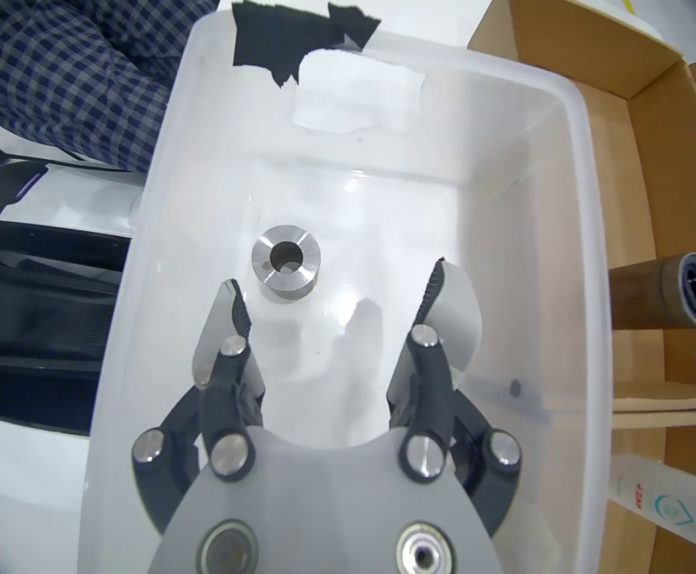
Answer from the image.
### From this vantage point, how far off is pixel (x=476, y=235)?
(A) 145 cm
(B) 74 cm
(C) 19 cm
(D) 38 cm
C

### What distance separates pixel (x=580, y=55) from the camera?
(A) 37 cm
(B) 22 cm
B

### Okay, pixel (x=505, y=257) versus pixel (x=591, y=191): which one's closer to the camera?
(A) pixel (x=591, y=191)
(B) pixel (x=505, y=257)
A

